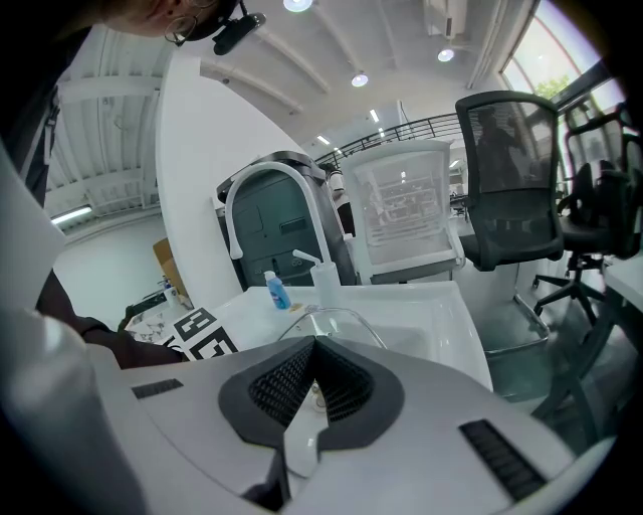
The camera is separated from the point at (359, 142) by 4552 mm.
Measured from the camera, the farther of the point at (435, 307) and the point at (202, 348) is the point at (435, 307).
The depth of the point at (301, 284) is 708 mm.
The estimated depth of the point at (265, 290) from the camera is 557 mm.
Between the point at (372, 244) and the point at (322, 154), the one closer to the camera is the point at (372, 244).
The vector from the point at (202, 348) to the point at (265, 290) has a length of 422 mm.
